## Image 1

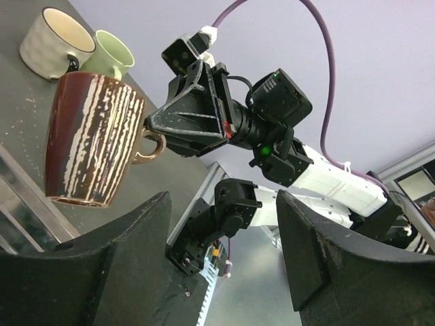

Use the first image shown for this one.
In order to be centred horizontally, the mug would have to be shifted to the right.
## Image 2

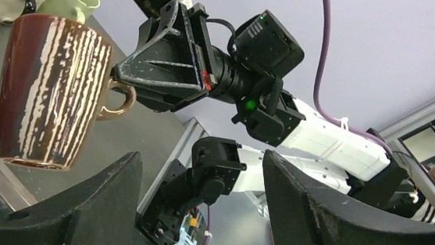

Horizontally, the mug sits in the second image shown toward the left.
